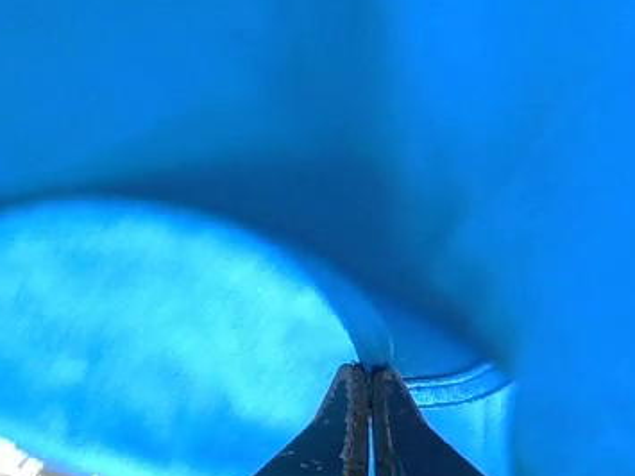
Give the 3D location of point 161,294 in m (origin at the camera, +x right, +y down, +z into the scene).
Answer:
(-0.037, 0.014, 0.170)

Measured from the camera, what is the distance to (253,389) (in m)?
0.18

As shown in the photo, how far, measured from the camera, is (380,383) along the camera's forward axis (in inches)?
5.11

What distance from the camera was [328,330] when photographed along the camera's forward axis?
17.7cm

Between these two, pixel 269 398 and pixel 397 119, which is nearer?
pixel 397 119

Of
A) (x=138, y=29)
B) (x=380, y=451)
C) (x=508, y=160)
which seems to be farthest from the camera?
(x=508, y=160)

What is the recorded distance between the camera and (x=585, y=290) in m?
0.19

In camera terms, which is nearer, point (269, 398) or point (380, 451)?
point (380, 451)

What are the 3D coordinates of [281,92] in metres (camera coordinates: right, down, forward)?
(-0.007, -0.031, 0.154)

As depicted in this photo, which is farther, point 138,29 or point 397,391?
point 138,29

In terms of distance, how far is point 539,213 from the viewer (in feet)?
0.58

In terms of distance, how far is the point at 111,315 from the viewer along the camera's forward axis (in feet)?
0.56

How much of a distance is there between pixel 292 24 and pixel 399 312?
0.08 meters

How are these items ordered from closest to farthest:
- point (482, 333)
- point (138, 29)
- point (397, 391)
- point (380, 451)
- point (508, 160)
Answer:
point (380, 451), point (397, 391), point (138, 29), point (508, 160), point (482, 333)

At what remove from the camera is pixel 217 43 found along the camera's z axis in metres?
0.15

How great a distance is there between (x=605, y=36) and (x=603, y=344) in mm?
91

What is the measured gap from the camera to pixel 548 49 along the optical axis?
15.7 cm

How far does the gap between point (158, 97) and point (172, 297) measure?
48mm

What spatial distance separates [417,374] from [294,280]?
48mm

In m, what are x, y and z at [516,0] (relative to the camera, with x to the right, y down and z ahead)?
(0.043, -0.051, 0.151)

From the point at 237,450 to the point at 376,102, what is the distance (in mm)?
99

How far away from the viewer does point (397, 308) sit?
18.3 centimetres

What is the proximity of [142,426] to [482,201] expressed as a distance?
105mm
